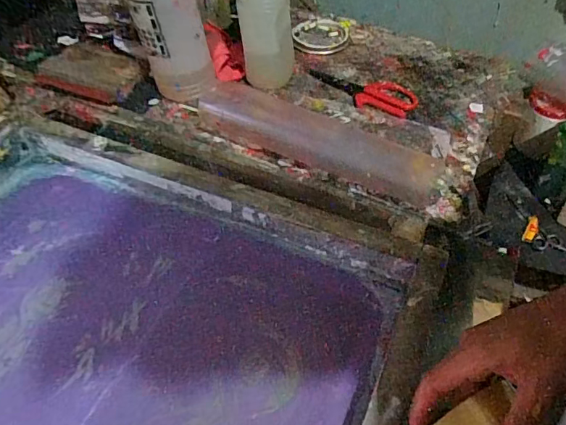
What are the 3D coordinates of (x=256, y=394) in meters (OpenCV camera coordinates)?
(-0.019, 0.163, 0.449)

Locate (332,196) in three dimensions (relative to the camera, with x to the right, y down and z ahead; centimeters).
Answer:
(6.7, -2.1, 59.9)

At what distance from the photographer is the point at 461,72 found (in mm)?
740

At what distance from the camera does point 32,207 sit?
615mm

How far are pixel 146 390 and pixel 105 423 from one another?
0.122ft

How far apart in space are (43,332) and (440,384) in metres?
0.379

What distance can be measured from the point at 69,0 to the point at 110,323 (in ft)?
1.887

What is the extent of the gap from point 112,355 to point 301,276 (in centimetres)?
19.0

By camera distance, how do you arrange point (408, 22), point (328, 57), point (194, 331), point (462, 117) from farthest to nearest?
point (408, 22)
point (328, 57)
point (462, 117)
point (194, 331)

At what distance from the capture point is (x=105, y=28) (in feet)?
2.620

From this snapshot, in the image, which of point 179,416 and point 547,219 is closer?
point 179,416

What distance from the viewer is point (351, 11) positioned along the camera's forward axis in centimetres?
112.1

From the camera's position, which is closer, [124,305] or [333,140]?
[124,305]

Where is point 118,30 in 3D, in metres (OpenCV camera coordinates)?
(-0.234, -0.275, 0.757)

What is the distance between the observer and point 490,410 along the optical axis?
0.974ft

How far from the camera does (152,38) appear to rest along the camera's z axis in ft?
2.115

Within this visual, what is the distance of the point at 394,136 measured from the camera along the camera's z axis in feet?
2.073

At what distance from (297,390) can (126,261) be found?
238mm

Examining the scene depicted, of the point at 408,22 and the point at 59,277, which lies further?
the point at 408,22

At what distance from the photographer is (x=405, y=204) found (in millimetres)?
569

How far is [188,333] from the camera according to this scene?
500 mm

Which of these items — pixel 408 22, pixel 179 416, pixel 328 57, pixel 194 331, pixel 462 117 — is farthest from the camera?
pixel 408 22

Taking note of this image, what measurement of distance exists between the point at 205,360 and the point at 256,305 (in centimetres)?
7.0
